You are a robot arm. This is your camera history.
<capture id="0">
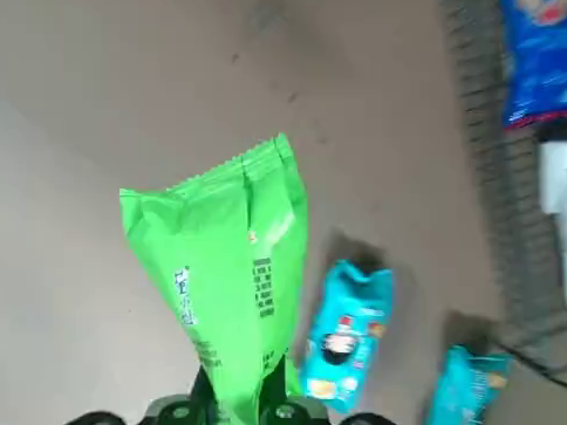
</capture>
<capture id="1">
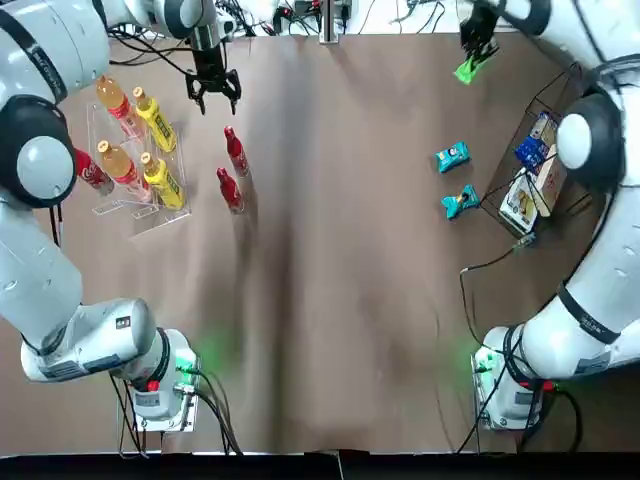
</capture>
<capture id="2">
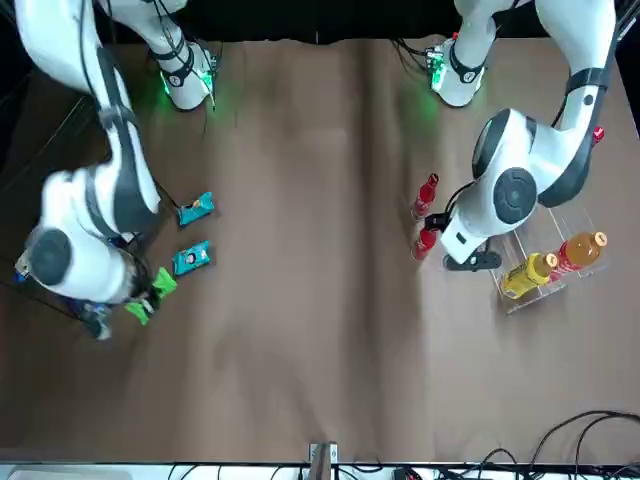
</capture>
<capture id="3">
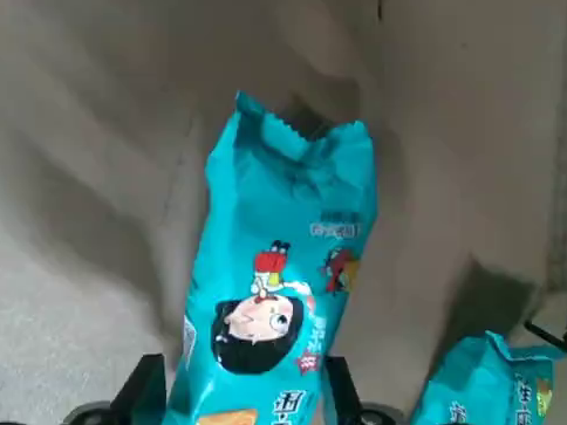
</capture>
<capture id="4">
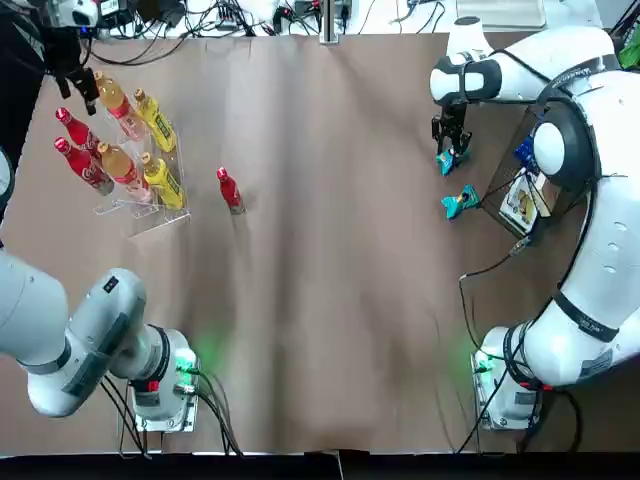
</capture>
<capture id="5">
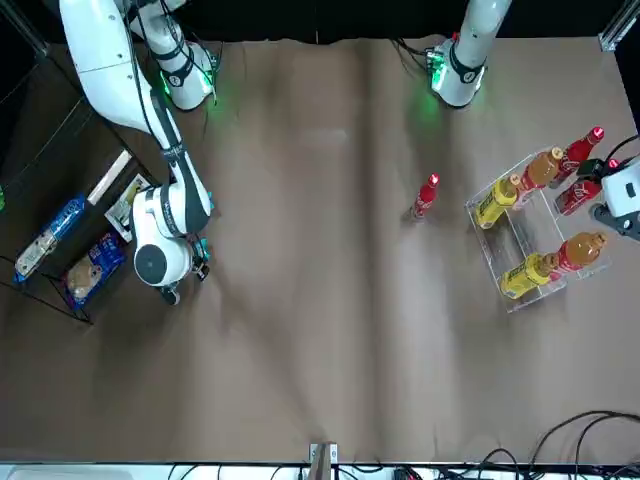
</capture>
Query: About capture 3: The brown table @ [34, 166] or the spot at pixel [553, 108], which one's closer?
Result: The brown table @ [34, 166] is closest.
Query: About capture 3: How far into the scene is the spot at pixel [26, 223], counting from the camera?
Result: Looks like 14.0 cm.
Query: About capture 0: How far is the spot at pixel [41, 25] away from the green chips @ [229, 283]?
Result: Estimated: 30.4 cm.
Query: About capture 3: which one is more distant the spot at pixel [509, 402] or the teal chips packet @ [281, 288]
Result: Looks like the spot at pixel [509, 402].
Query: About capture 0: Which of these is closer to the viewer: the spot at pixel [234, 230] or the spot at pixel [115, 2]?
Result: The spot at pixel [234, 230] is nearer the lens.
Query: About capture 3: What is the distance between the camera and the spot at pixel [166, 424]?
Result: Roughly 13.9 cm from the viewpoint.
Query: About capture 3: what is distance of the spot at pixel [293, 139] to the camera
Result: Roughly 13.1 cm.
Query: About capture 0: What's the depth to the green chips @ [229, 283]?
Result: Maybe 11.8 cm.
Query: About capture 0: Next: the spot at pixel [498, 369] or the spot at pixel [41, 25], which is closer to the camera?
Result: Pretty sure it's the spot at pixel [41, 25].
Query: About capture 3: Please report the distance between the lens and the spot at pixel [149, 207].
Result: Approximately 15.3 cm.
